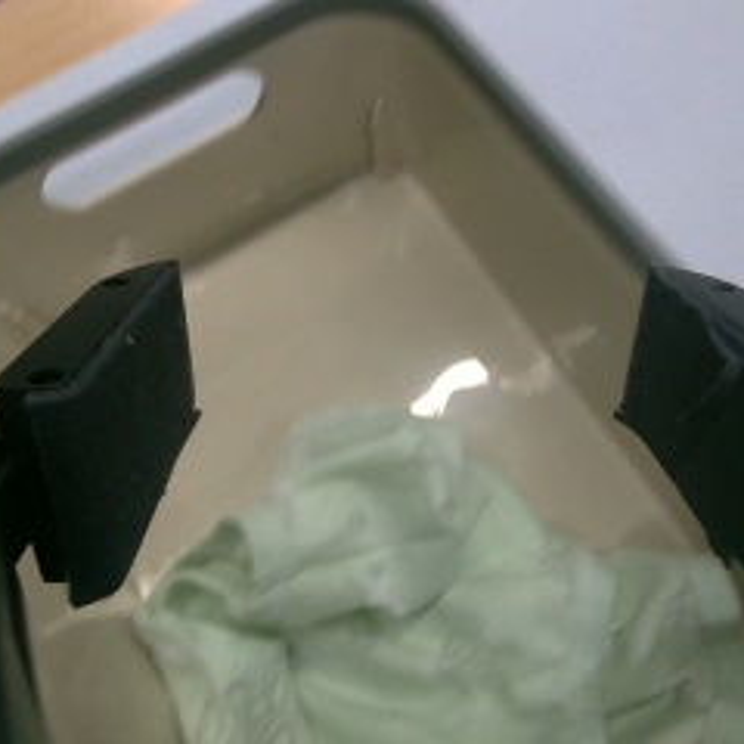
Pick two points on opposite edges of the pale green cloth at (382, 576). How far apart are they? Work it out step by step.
True span ≈ 16.9 cm
Edge pixels: (165, 576), (726, 576)
Apparent span = 726 - 165 = 561 px
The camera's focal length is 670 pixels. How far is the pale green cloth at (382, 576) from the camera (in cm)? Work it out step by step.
Distance = focal length * true span / apparent span = 670 * 16.9 / 561 = 20.2 cm
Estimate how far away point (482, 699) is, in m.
0.196
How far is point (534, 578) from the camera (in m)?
0.208
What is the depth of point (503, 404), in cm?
24.9
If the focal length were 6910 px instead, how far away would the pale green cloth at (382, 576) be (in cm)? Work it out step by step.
Distance = focal length * true span / apparent span = 6910 * 16.9 / 561 = 208.2 cm
